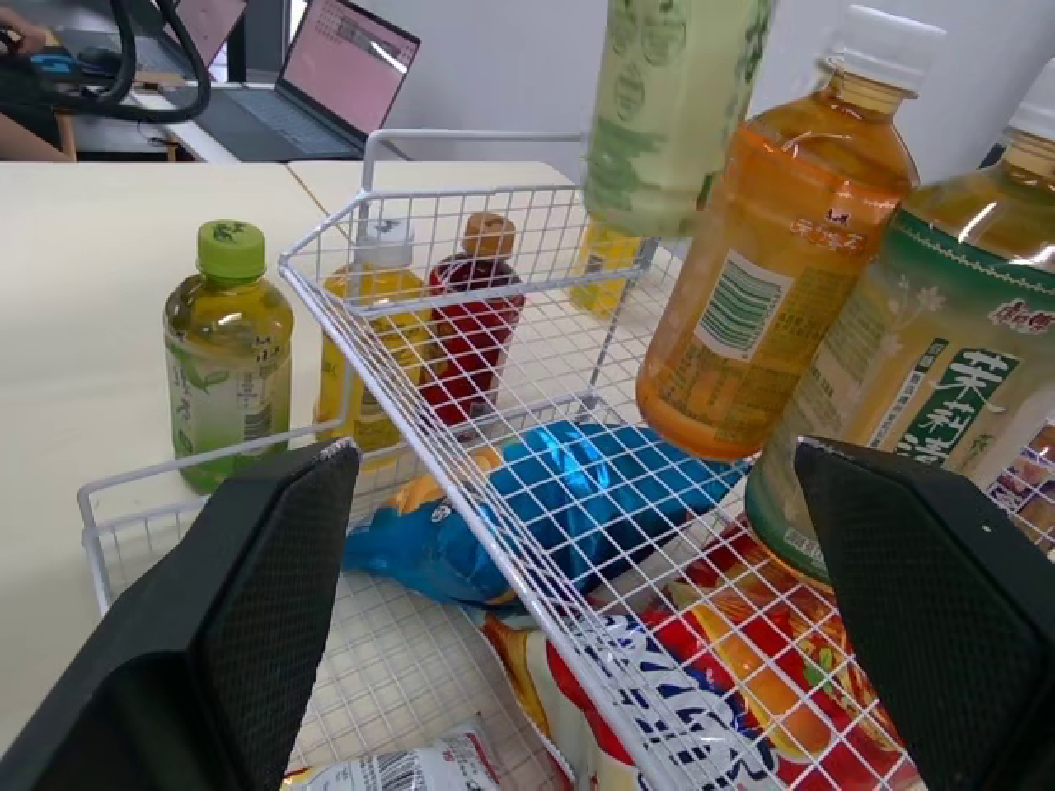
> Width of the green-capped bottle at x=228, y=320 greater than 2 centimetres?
Yes.
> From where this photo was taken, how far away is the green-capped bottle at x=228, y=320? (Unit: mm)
About 302 millimetres.
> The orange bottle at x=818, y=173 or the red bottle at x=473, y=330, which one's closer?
Should be the orange bottle.
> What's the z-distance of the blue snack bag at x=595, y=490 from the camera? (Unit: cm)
That's 30.7 centimetres.
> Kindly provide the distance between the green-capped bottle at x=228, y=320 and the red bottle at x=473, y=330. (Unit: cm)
13.5 centimetres
